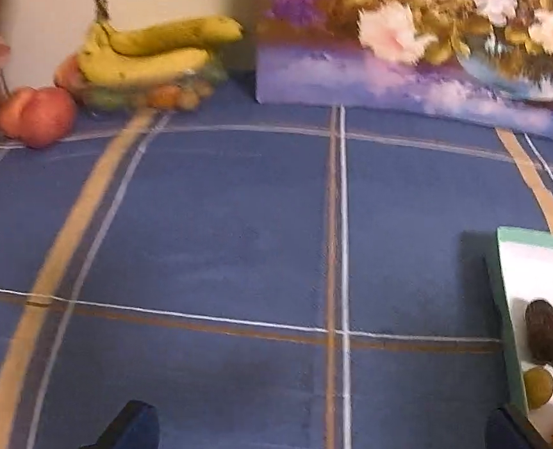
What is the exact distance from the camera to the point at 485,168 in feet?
1.20

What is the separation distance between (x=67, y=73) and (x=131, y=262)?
1.120 ft

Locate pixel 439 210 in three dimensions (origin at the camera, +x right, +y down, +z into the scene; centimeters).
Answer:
(14.0, -1.5, 32.1)

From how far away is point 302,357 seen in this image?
23.3 cm

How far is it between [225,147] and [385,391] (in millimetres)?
274

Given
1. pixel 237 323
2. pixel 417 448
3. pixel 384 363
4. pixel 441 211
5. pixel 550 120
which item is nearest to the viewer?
pixel 417 448

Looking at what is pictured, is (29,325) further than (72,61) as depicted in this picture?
No

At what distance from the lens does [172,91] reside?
1.458 ft

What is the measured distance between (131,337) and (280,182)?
0.18 m

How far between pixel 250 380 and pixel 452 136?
34.4 cm

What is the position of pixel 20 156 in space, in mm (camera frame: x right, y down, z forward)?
(-328, -99, 424)

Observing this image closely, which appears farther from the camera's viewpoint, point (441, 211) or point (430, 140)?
point (430, 140)

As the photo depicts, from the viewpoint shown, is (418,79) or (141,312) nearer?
(141,312)

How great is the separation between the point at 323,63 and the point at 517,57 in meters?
0.23

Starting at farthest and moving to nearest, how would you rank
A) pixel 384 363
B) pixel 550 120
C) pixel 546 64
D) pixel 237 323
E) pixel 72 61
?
pixel 72 61 > pixel 550 120 > pixel 546 64 > pixel 237 323 > pixel 384 363

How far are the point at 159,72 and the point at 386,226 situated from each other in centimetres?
30.7

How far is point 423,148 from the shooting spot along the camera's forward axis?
0.39 m

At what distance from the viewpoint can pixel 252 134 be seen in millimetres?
405

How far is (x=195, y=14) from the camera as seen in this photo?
0.47 meters

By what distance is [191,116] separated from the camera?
0.44 meters

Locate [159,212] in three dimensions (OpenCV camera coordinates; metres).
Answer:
(-0.100, -0.012, 0.328)

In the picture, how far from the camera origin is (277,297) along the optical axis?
0.27 m

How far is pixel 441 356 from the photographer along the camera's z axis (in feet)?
0.75
